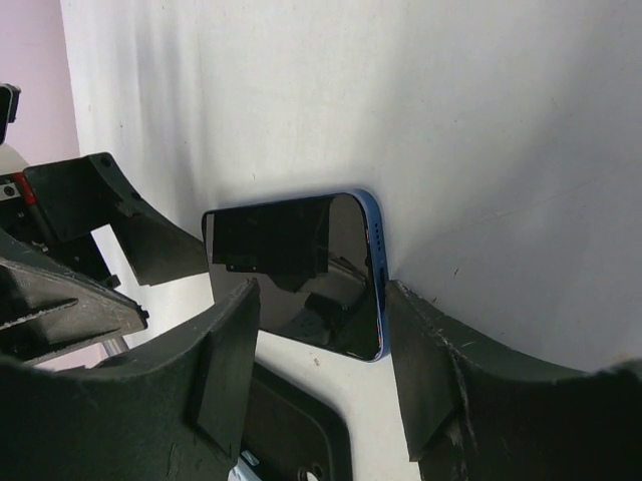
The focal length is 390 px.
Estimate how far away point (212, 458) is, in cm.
8.6
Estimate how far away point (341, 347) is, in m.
0.17
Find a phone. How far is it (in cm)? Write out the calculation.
Position in the image: (313, 251)
Opposite edges: (288, 199), (309, 344)
Apparent span = √((309 - 288)² + (344 - 199)²) = 147 px
Real span ≈ 7.0 cm
Distance = focal length × real span / apparent span = 390 × 7.0 / 147 = 18.6 cm
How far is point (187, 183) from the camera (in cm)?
29.3
